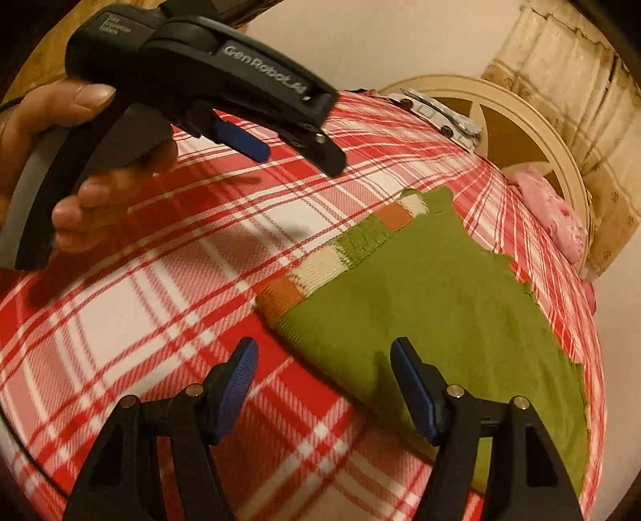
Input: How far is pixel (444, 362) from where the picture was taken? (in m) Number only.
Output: 0.142
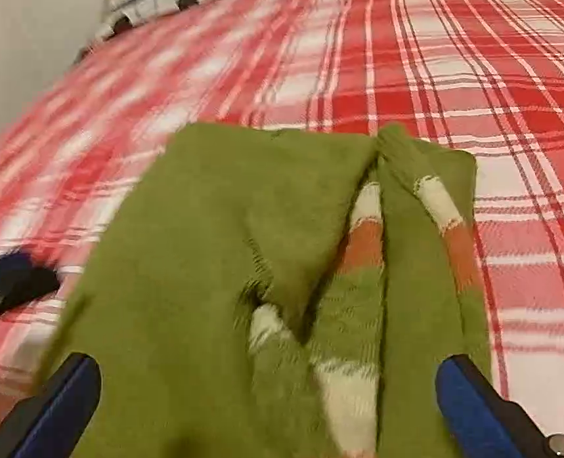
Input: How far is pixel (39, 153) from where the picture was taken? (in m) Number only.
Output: 0.570
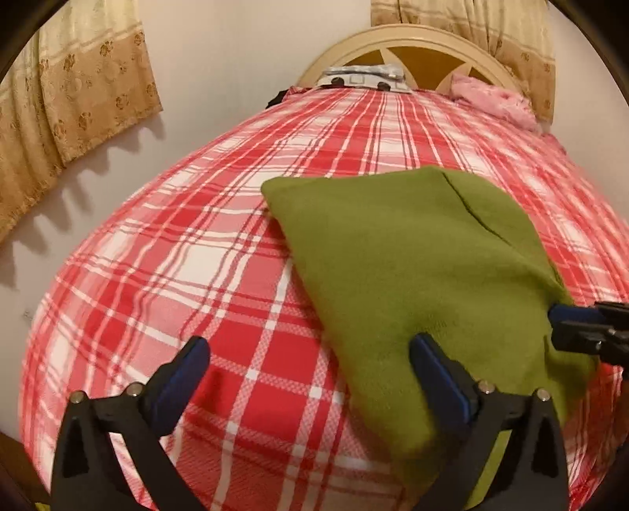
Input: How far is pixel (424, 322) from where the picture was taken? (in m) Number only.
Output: 0.105
